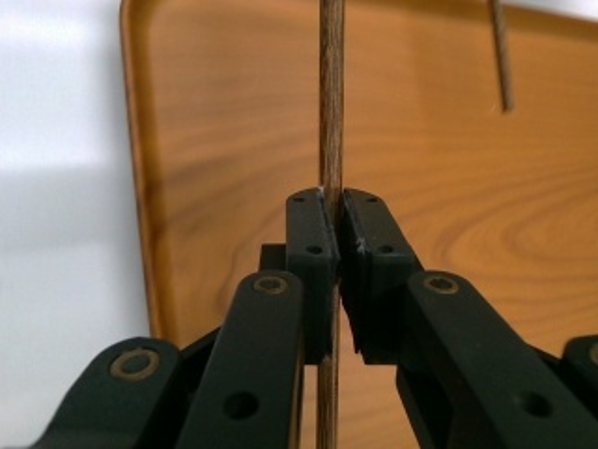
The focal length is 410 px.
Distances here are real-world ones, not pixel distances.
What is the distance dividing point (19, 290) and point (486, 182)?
0.202 m

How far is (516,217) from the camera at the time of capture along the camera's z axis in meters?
0.213

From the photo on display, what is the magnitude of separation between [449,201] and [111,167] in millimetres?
146

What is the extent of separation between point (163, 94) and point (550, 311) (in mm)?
223

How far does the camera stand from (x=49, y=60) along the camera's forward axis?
0.430 feet

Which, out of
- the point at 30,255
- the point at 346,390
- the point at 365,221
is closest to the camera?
the point at 365,221

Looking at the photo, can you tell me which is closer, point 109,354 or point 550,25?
point 109,354

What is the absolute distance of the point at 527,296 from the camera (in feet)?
0.700

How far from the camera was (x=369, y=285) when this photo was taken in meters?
0.080

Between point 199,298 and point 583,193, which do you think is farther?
point 583,193

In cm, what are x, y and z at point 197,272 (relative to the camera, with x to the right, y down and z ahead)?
(-3.5, 1.6, 14.0)

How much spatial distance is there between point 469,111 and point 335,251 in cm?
15.5

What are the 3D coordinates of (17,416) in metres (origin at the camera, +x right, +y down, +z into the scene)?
(-0.084, 0.057, 0.122)

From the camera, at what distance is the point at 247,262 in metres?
0.149

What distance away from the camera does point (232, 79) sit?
15.1 cm

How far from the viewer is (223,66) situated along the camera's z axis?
14.9 cm

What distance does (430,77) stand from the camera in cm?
19.2
